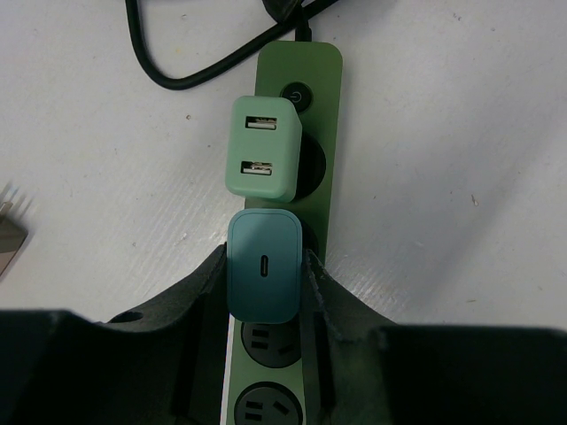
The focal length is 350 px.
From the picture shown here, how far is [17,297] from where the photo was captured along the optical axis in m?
0.23

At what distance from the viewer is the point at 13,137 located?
0.23m

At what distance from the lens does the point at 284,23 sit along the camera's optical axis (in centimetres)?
20.6

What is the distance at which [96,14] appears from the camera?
0.22 metres

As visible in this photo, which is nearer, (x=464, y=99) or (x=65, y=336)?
(x=65, y=336)

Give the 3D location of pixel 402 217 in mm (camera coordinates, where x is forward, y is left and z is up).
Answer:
(204, -71, -2)

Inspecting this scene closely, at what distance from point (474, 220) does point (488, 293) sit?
43mm

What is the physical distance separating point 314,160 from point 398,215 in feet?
0.21

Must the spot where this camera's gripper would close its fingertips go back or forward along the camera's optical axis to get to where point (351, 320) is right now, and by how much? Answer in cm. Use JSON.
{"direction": "back", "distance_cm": 7.4}

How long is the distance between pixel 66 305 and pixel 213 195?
0.12m

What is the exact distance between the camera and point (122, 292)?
0.728ft

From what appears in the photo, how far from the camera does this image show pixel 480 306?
20.0cm

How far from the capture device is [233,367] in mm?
185

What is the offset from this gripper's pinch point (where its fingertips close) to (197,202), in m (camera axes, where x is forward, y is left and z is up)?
(0.068, 0.047, 0.025)

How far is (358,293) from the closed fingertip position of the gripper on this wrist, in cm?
8.3

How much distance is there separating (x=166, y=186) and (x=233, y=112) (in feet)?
0.33

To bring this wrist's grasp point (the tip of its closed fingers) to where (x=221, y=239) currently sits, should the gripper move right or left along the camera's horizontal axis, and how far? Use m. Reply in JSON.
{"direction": "left", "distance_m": 0.031}

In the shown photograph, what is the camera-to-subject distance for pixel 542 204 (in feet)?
0.65

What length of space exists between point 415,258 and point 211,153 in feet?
0.46

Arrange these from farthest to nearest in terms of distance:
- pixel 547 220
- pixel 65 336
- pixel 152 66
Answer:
pixel 152 66 > pixel 547 220 > pixel 65 336

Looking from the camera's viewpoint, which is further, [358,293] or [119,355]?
[358,293]

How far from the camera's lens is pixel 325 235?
0.18 m

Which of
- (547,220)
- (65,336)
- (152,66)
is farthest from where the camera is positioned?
(152,66)

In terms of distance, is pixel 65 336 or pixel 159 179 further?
pixel 159 179

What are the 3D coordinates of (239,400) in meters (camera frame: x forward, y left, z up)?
(0.183, 0.023, -0.099)

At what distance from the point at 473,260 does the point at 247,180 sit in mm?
146

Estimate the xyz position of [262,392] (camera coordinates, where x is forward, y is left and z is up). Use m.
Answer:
(0.182, 0.010, -0.094)
